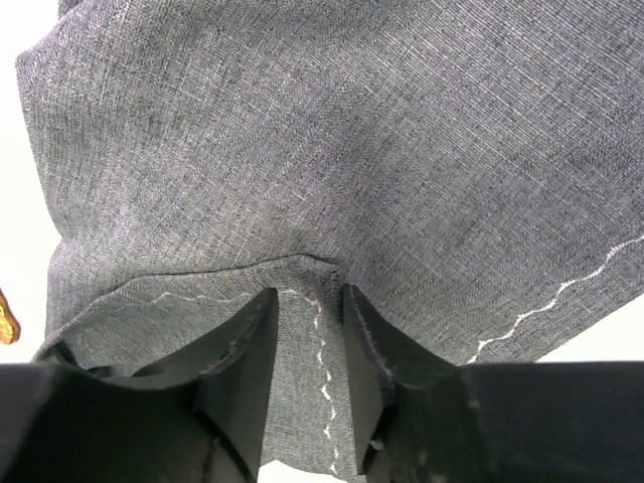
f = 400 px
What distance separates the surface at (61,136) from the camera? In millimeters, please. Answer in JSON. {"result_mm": 174}
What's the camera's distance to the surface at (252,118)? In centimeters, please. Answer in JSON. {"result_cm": 16.4}
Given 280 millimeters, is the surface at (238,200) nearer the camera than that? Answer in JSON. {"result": true}
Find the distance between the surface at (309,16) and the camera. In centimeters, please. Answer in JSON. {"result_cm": 14.6}
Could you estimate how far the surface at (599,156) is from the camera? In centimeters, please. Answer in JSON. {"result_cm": 14.7}
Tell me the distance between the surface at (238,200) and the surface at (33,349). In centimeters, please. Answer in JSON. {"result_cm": 21.7}
